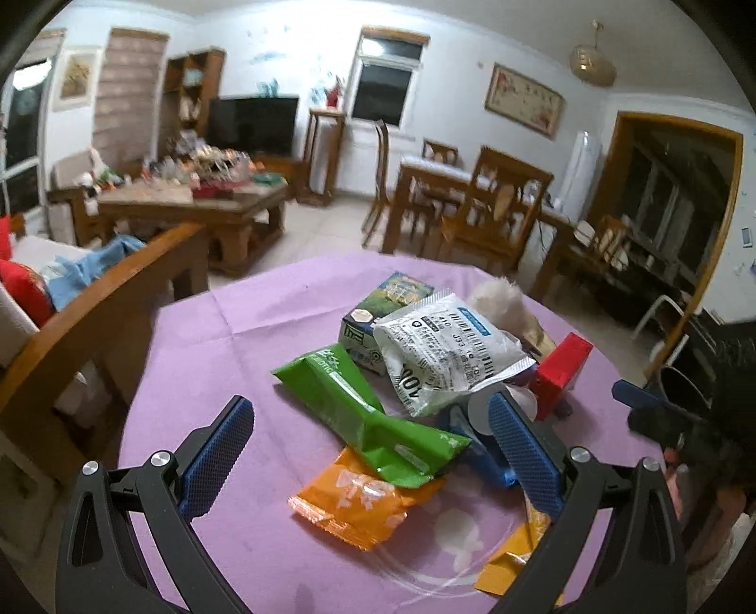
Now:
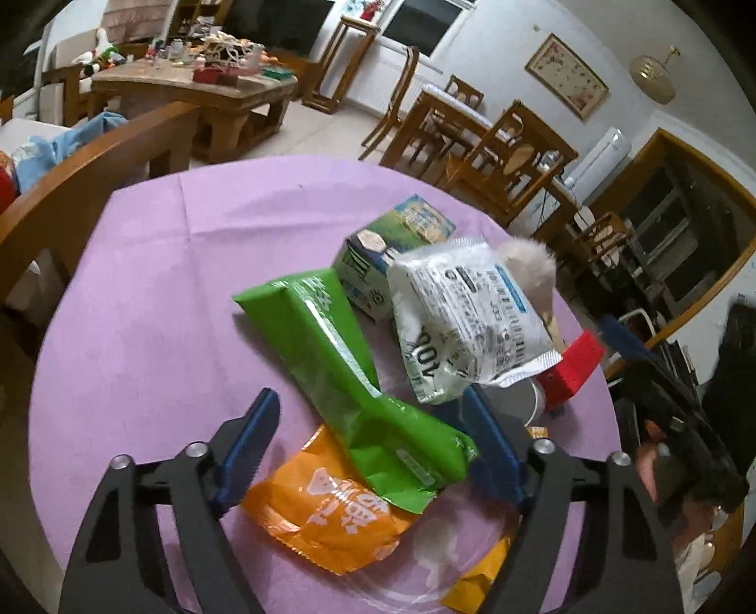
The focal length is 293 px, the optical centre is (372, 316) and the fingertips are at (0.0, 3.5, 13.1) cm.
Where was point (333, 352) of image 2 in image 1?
[341, 391]
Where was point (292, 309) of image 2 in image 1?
[312, 371]
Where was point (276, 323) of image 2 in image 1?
[303, 384]
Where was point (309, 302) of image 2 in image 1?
[322, 364]
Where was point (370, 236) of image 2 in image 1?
[360, 313]
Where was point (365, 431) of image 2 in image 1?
[368, 436]
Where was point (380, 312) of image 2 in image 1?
[380, 366]
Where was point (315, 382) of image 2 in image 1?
[335, 418]
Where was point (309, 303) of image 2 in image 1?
[323, 365]
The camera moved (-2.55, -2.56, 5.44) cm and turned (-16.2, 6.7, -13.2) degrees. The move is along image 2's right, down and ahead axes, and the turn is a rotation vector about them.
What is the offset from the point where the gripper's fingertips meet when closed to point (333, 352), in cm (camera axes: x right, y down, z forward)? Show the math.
Same point in image 1: (341, 391)
Lens distortion: small
Without the rotation = (341, 391) rotated by (16.2, -6.7, 13.2) degrees = (300, 295)
Parallax in y = 295 - 352 = -57 px
Pixels from centre = 295 - 316 = -21 px
Depth = (focal length * move down - pixels from centre * move ahead) / parallax = (293 * (-2.56) - (-21) * 5.44) / (-57) = (-750.08 - (-114.24)) / (-57) = -635.84 / (-57) = 11.2 cm
Right of the camera = (x - centre x) * depth / focal length = (333 - 372) * 11.2 / 293 = -1.5 cm
Down from the camera = (y - centre y) * depth / focal length = (352 - 316) * 11.2 / 293 = 1.4 cm
Offset = (right, down, depth) - fingertips = (-1.5, 1.4, 11.2) - (0.0, 3.5, 13.1) = (-1.5, -2.1, -1.9) cm
Would closing now pinch that exact spot? no
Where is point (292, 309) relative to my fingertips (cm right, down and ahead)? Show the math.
Same point in image 1: (312, 371)
Lens distortion: small
Without the rotation = (312, 371) rotated by (16.2, -6.7, 13.2) degrees = (274, 269)
Parallax in y = 269 - 309 = -40 px
Pixels from centre = 269 - 316 = -47 px
Depth = (focal length * move down - pixels from centre * move ahead) / parallax = (293 * (-2.56) - (-47) * 5.44) / (-40) = (-750.08 - (-255.68)) / (-40) = -494.4 / (-40) = 12.4 cm
Right of the camera = (x - centre x) * depth / focal length = (292 - 372) * 12.4 / 293 = -3.4 cm
Down from the camera = (y - centre y) * depth / focal length = (309 - 316) * 12.4 / 293 = -0.3 cm
Offset = (right, down, depth) - fingertips = (-3.4, -0.3, 12.4) - (0.0, 3.5, 13.1) = (-3.4, -3.8, -0.7) cm
Would closing now pinch that exact spot? no
